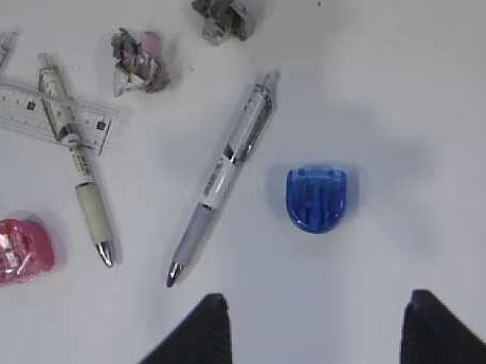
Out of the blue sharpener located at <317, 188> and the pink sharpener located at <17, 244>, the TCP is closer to the blue sharpener.
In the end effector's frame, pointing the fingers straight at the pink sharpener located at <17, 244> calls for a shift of 0.180 metres left and 0.088 metres down.
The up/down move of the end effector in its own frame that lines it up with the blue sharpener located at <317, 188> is 0.051 metres down.
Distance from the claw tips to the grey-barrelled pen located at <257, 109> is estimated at 0.227 metres.
